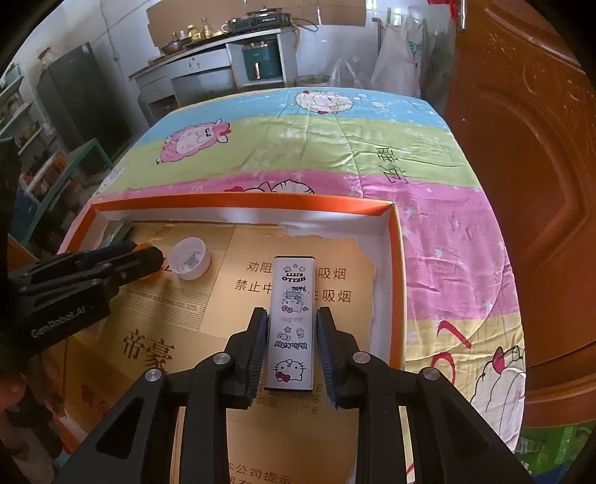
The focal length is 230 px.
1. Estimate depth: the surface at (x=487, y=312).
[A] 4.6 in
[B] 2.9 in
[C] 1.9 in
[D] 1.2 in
A
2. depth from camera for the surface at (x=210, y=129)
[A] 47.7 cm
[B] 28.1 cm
B
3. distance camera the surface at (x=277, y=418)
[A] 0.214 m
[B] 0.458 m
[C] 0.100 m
C
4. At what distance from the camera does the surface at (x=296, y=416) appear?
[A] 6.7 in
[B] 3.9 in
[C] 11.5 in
B
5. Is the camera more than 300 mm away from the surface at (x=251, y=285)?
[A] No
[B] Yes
A
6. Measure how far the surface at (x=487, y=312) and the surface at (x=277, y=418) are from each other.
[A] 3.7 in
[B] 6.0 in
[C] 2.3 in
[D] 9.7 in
B
